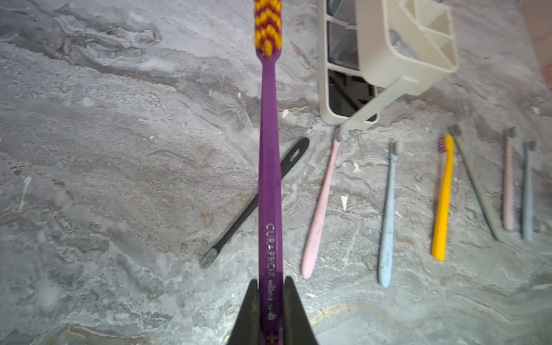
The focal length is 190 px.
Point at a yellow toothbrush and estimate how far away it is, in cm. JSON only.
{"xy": [445, 143], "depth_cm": 29.7}
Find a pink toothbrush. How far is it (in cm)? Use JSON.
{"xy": [315, 234], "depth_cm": 22.1}
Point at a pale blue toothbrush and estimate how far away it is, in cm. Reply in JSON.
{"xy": [386, 249], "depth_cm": 23.9}
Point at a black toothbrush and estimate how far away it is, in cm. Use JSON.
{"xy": [297, 150], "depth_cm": 23.8}
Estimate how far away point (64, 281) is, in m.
0.17
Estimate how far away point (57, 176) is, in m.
0.18
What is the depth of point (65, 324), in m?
0.16
